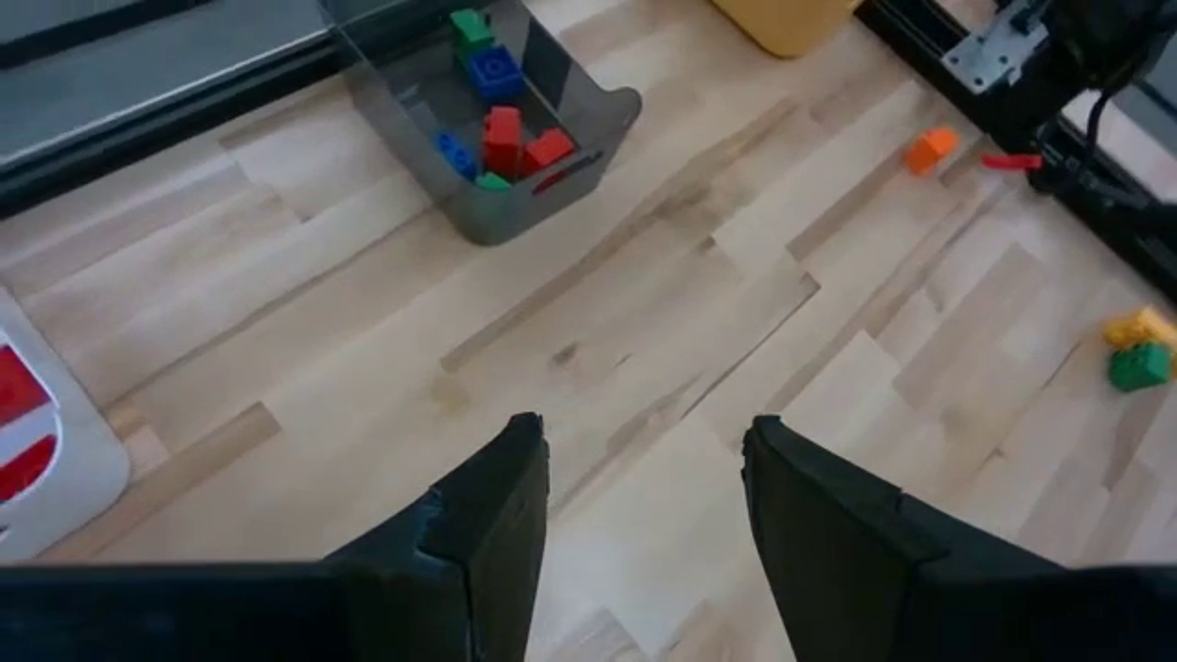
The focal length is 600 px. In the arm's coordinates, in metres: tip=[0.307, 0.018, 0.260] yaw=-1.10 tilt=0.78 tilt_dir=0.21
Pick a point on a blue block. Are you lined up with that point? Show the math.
Blue block: pixel (497, 76)
Spot straight below the gripper: (498, 543)
Error right in the picture ≈ -0.026 m
Error up in the picture ≈ 0.328 m
Picture right, in the arm's axes = (cos(yaw), sin(yaw)) = (cos(-1.10), sin(-1.10)) = (0.454, -0.891)
Picture up, in the arm's axes = (-sin(yaw), cos(yaw)) = (0.891, 0.454)
Move = error right × picture right + error up × picture up = -0.026 × (0.454, -0.891) + 0.328 × (0.891, 0.454) = (0.280, 0.172) m
Goal = tip + move = (0.307, 0.018) + (0.280, 0.172) = (0.587, 0.190) m
Distance to move = √(0.280² + 0.172²) = 0.329 m
Lined up (within 0.02 m)? 0.329 ≥ 0.02, so no
